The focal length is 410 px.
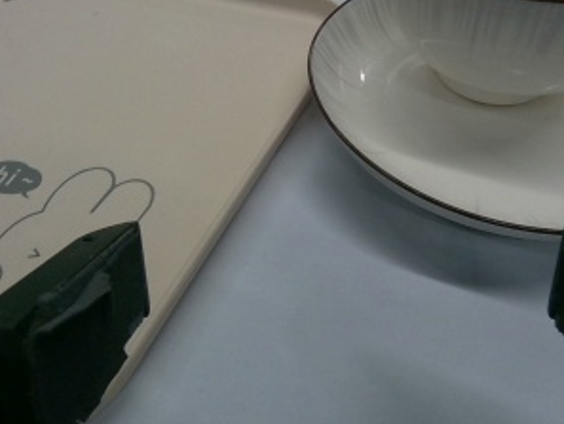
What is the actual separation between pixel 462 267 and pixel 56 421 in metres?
0.14

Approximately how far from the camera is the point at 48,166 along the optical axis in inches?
8.21

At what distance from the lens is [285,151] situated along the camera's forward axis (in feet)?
0.65

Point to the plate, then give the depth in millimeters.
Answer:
[517, 145], 180 millimeters

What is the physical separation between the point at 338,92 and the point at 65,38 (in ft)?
0.64

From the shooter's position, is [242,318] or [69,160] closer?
[242,318]

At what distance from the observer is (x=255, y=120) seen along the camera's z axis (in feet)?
0.69

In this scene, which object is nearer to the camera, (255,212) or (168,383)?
(168,383)

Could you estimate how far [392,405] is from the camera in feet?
0.43

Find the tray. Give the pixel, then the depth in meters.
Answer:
(99,97), 0.236 meters

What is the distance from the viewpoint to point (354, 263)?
0.531ft

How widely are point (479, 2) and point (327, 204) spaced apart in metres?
0.09

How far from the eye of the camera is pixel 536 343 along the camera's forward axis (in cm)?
13.6

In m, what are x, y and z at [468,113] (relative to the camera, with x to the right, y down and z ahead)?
(0.090, -0.048, 0.194)

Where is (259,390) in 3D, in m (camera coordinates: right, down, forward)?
(-0.007, 0.060, 0.139)

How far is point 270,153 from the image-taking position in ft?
0.63

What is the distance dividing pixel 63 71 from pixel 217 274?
0.18 m

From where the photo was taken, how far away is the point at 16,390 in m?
0.06
